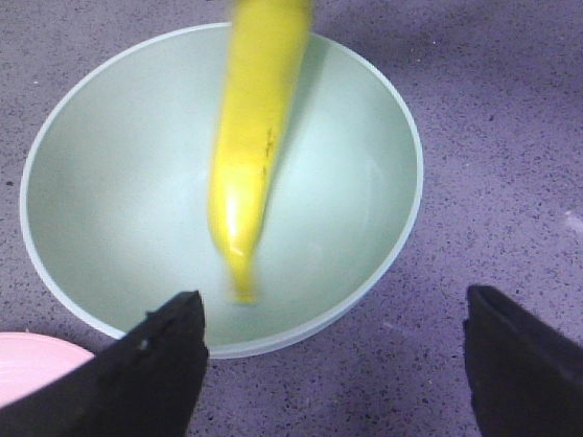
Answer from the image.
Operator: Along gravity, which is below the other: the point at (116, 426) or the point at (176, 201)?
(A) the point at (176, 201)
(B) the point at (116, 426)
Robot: A
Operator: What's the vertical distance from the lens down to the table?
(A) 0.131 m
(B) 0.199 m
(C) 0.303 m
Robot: C
